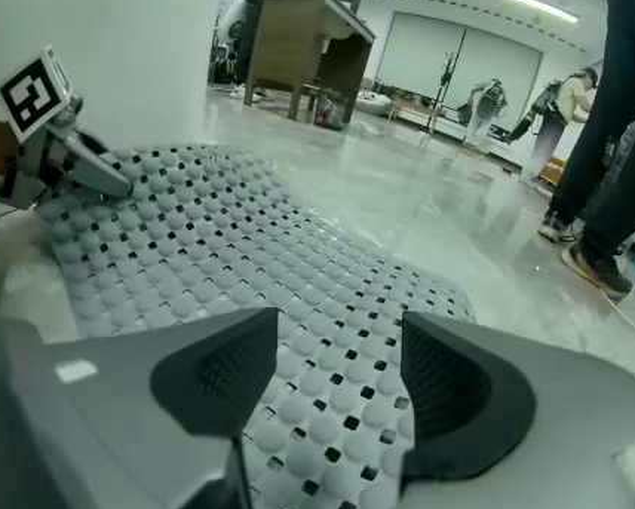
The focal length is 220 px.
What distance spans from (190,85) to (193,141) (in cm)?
12.4

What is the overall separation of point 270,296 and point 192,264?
94 millimetres

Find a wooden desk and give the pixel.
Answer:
(322, 49)

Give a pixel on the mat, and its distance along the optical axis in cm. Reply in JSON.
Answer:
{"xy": [218, 244], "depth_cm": 26.6}

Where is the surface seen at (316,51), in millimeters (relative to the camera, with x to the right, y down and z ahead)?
(-30, -1117, 932)

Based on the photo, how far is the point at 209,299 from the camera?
213mm

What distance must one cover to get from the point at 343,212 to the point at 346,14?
128.6 cm

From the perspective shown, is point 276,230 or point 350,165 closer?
point 276,230

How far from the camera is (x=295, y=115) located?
3.509 feet

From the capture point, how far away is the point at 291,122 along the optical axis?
3.389 feet

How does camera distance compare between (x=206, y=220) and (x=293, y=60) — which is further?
(x=293, y=60)

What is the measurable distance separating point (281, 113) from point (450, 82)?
3818mm

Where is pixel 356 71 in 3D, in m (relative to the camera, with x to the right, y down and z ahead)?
(0.269, -1.318, 1.275)

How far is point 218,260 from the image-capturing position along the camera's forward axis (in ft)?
0.817

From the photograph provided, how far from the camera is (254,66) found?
0.980m

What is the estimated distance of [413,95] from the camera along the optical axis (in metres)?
3.374

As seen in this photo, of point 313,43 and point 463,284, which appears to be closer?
point 463,284

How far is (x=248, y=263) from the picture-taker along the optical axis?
0.254 meters

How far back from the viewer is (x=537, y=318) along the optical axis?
11.09 inches
